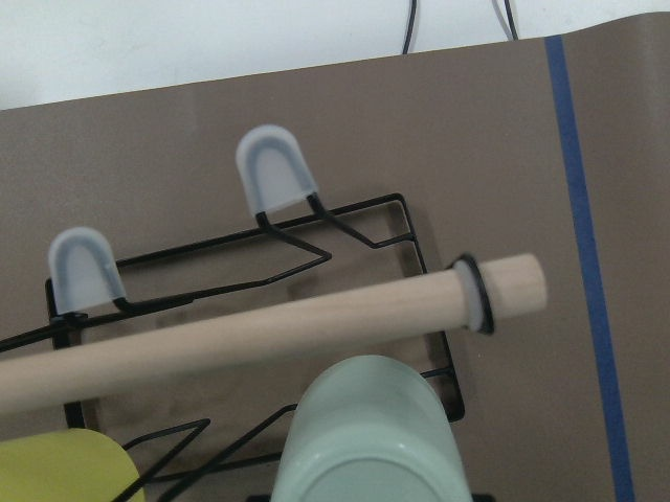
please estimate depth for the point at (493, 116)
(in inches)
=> 11.8
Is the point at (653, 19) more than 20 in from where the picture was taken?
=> no
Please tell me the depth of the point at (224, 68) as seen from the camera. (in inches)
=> 17.1
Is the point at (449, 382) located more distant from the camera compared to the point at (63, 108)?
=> no
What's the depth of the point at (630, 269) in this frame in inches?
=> 11.0
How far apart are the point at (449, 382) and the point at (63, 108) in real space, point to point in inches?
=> 12.4
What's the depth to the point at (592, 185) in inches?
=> 11.3
